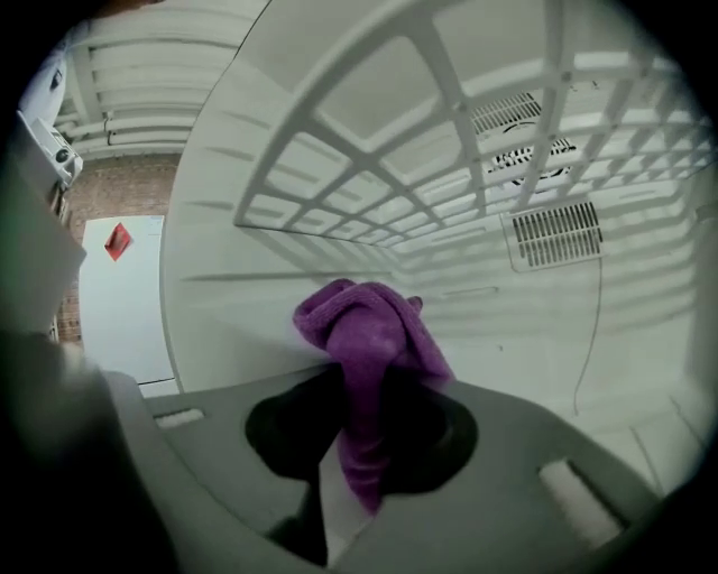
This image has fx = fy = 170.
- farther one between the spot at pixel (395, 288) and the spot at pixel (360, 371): the spot at pixel (395, 288)
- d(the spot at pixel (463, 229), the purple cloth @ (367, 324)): 14.3 cm
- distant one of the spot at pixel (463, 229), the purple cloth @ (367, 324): the spot at pixel (463, 229)
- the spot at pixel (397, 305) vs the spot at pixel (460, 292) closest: the spot at pixel (397, 305)
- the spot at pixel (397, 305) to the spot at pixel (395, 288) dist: 9.5 cm
